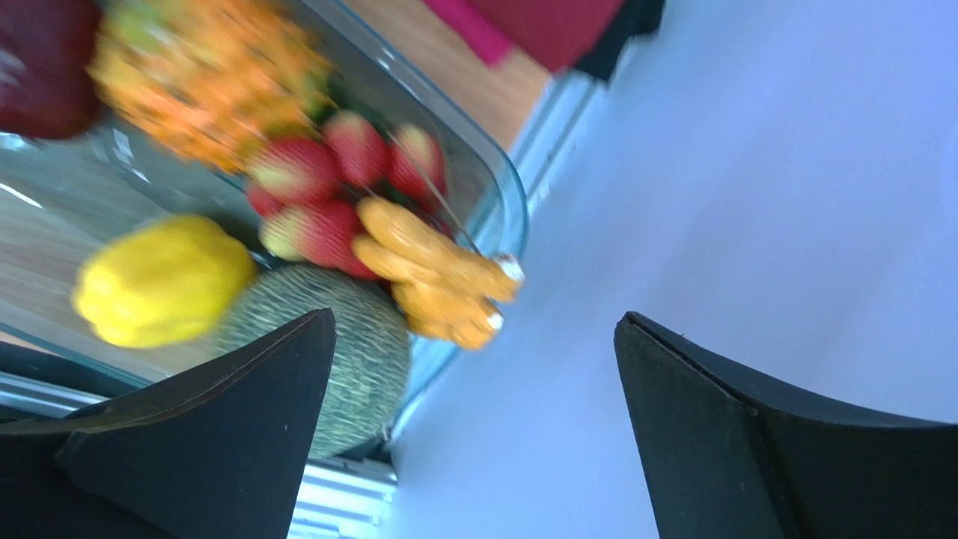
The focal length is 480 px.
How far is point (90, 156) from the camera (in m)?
0.31
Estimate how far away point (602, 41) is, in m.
0.35
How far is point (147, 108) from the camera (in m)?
0.23
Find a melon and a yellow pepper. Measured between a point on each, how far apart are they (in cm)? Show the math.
Melon: pixel (297, 289), depth ≈ 28.0 cm
Yellow pepper: pixel (161, 283), depth ≈ 27.8 cm
Gap across the image ≈ 7.9 cm
Depth gap = 28.0 − 27.8 = 0.2 cm
Total distance = √(gap across the image² + depth gap²) = √(7.9² + 0.2²) = 7.9 cm
